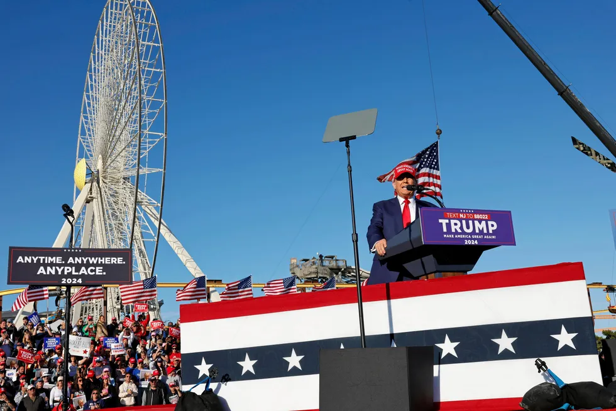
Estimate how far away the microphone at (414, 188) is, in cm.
612.5
